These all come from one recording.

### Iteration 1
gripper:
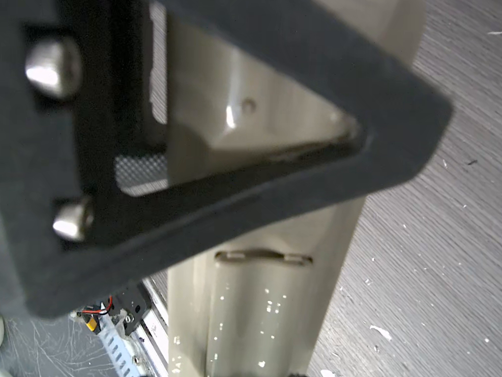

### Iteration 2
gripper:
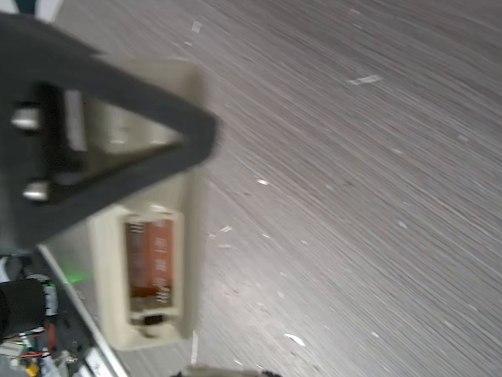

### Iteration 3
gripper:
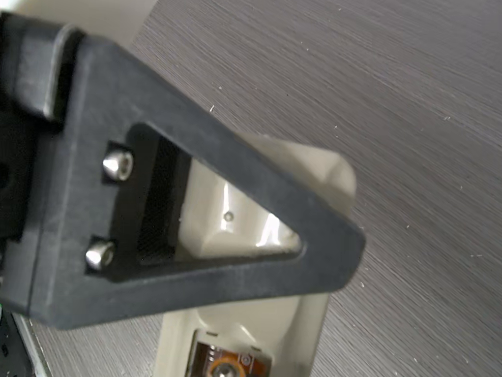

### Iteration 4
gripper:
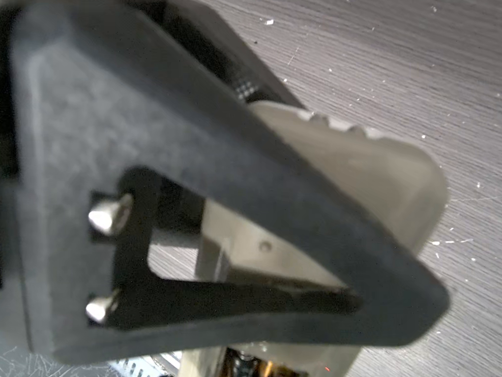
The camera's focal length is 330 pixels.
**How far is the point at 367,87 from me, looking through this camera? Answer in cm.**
27.1 cm

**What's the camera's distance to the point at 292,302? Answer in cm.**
6.7 cm

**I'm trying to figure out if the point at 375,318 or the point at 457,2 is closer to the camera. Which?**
the point at 375,318

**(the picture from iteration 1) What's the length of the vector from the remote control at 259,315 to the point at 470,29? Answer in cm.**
25.1 cm

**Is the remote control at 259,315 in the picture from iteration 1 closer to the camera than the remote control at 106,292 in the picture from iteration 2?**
yes

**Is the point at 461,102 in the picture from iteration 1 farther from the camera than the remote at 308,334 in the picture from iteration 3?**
yes

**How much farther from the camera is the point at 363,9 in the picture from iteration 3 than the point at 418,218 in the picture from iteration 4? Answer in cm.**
39.4 cm

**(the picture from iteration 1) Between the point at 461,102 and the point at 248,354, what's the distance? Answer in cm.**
23.1 cm

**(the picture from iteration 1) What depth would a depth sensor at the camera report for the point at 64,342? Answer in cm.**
47.4 cm

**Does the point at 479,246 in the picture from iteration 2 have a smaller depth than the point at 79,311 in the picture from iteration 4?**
no

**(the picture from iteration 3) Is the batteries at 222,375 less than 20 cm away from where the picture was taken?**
yes

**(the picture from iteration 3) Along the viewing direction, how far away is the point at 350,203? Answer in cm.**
9.5 cm

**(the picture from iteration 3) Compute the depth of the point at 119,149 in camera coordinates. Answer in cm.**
7.5 cm

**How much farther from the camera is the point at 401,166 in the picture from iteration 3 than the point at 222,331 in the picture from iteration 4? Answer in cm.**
29.4 cm

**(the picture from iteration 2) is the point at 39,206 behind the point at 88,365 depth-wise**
no

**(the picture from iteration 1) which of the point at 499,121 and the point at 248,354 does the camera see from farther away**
the point at 499,121

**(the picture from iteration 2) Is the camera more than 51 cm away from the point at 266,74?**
no

